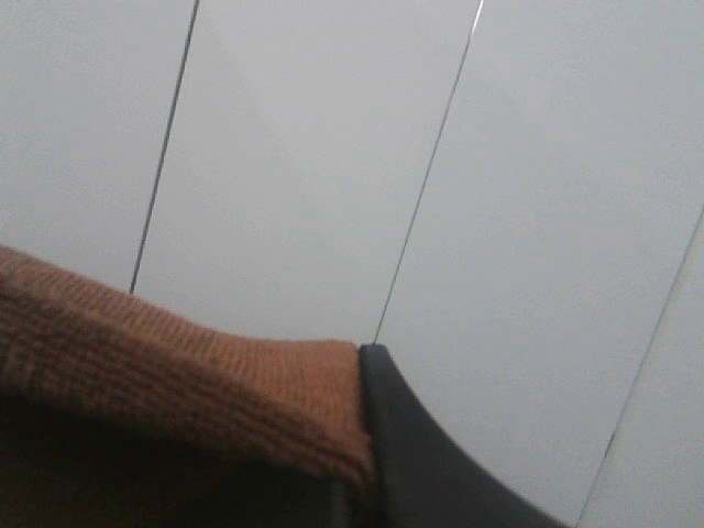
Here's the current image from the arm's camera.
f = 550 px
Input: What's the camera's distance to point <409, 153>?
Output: 683 mm.
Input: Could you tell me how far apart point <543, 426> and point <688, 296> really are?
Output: 250 mm
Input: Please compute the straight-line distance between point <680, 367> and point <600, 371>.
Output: roughly 103 mm
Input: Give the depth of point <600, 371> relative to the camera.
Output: Close to 732 mm.
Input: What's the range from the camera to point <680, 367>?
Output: About 728 mm.
